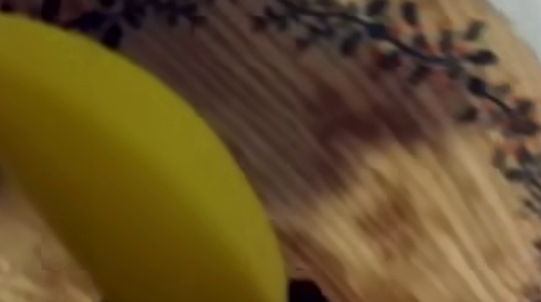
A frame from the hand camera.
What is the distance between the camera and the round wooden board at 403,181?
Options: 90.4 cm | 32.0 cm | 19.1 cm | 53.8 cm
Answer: 19.1 cm
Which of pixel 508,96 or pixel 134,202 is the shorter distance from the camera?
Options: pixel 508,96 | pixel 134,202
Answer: pixel 134,202
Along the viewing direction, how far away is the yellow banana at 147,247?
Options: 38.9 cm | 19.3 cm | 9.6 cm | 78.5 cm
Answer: 9.6 cm
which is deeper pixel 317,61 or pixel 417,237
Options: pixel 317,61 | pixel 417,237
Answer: pixel 417,237
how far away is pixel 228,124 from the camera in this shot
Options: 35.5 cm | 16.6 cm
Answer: 16.6 cm
